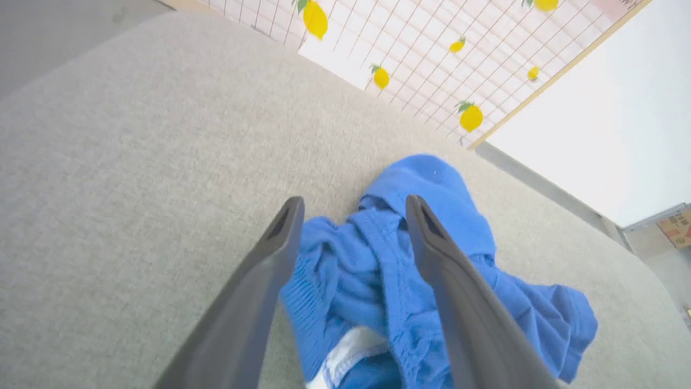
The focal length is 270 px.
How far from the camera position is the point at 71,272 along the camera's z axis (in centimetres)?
14.6

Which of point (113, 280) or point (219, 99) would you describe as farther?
point (219, 99)

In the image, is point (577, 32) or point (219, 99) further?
point (577, 32)

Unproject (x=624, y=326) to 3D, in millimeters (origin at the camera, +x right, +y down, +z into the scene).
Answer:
(403, 203, 356)

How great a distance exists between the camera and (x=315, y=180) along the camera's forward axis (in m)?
0.25

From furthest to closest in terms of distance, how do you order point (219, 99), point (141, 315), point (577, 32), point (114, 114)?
point (577, 32) > point (219, 99) > point (114, 114) > point (141, 315)

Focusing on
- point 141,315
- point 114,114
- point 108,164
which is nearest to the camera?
point 141,315

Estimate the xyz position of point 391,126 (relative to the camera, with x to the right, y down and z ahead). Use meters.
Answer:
(0.064, -0.080, 0.364)

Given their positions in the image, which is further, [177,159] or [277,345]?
[177,159]

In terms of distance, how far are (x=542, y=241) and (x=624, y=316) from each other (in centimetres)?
18.4

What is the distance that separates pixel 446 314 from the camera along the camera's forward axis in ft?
0.24

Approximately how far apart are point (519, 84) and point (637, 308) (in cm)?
63.4

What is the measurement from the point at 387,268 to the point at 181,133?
0.652 ft

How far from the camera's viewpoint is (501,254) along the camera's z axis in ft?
1.01

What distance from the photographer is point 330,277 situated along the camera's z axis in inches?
6.73

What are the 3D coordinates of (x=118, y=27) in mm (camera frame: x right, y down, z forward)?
(-624, -437, 710)

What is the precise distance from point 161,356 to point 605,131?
4.855ft

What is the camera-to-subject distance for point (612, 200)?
4.146ft

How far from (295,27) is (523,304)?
2.894ft

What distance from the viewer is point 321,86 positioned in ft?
1.15

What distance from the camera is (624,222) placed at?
134.9cm

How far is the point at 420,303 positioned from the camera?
17.2 cm

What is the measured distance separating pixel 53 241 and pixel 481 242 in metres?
0.28
